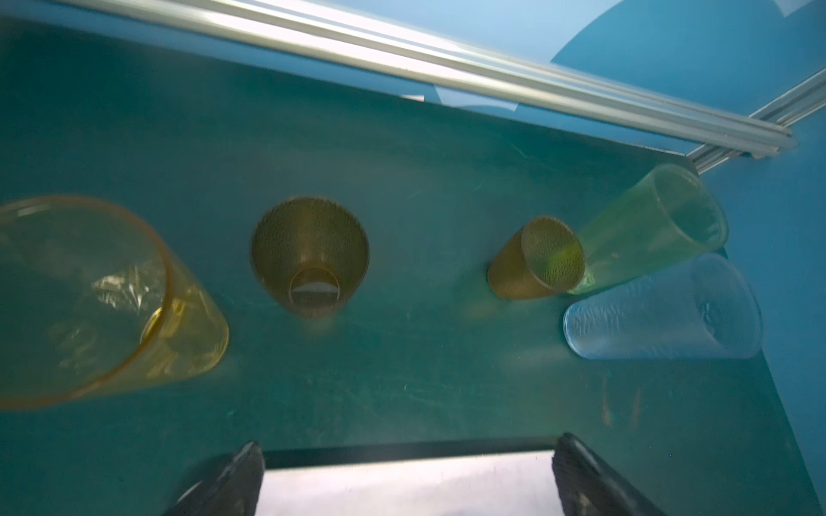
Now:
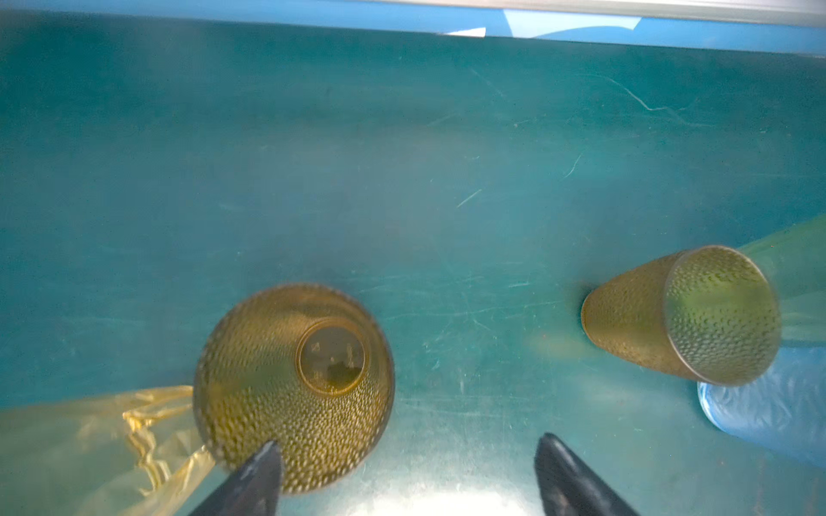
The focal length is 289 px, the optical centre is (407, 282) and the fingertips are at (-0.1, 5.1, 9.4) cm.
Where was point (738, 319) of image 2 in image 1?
[564, 257]
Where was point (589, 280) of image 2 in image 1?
[491, 256]
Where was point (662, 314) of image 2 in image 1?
[523, 256]
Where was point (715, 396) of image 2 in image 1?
[572, 330]
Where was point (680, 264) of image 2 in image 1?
[527, 229]
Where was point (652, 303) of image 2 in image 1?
[518, 252]
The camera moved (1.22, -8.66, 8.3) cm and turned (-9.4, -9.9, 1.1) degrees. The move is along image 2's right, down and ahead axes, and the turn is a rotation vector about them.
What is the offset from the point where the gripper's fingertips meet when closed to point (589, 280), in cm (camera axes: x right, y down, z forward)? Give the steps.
In image 1: (491, 256)
Lens distortion: small
Corrected for the turn = (491, 256) rotated by (9.4, 9.9, -1.1) degrees = (551, 201)
Disparity in y = 201 − 280 = -79 px
Pixels from centre = 201 − 282 = -81 px
Depth = (focal length × move down − pixels from centre × move ahead) ÷ disparity = (289 × (-8.66) − (-81) × 8.3) ÷ (-79) = (-2502.74 − (-672.3)) ÷ (-79) = -1830.44 ÷ (-79) = 23.2 cm
Right of the camera = (x − centre x) × depth ÷ focal length = (589 − 407) × 23.2 ÷ 289 = 14.6 cm
Down from the camera = (y − centre y) × depth ÷ focal length = (280 − 282) × 23.2 ÷ 289 = -0.2 cm
Offset = (right, down, depth) − fingertips = (14.6, -0.2, 23.2) − (-0.1, 5.1, 9.4) = (14.7, -5.3, 13.8) cm
Between the fingers? no
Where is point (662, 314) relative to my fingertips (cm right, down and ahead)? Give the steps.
In image 1: (523, 256)
Lens distortion: small
Corrected for the turn = (523, 256) rotated by (9.4, 9.9, -1.1) degrees = (590, 199)
Disparity in y = 199 − 314 = -115 px
Pixels from centre = 199 − 282 = -83 px
Depth = (focal length × move down − pixels from centre × move ahead) ÷ disparity = (289 × (-8.66) − (-83) × 8.3) ÷ (-115) = (-2502.74 − (-688.9)) ÷ (-115) = -1813.84 ÷ (-115) = 15.8 cm
Right of the camera ≈ 14.0 cm
Down from the camera ≈ 1.5 cm
Offset = (right, down, depth) − fingertips = (14.0, 1.5, 15.8) − (-0.1, 5.1, 9.4) = (14.1, -3.6, 6.4) cm
Between the fingers? no
